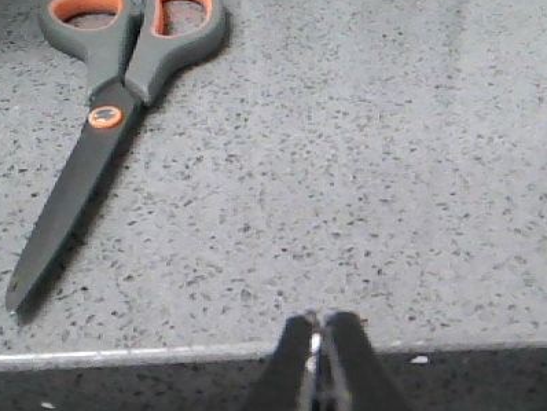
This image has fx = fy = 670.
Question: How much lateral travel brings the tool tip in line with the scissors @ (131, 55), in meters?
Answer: From here, 0.074 meters left.

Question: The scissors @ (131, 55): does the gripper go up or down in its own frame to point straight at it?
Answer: Go up.

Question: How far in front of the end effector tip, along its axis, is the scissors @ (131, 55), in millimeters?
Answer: I'd say 171 millimeters.

